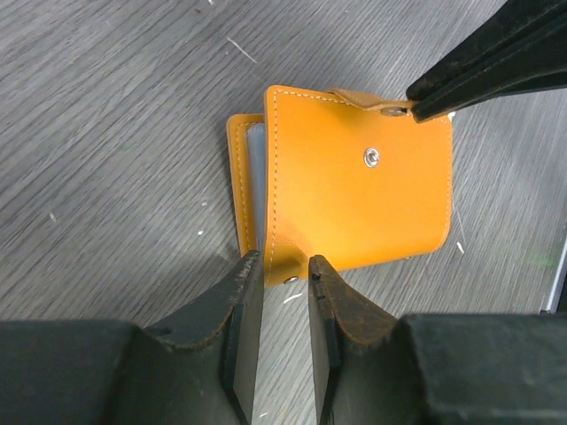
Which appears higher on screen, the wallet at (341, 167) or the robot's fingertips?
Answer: The wallet at (341, 167).
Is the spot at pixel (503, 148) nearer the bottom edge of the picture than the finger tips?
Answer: No.
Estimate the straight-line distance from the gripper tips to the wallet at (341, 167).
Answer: Roughly 4.8 centimeters.
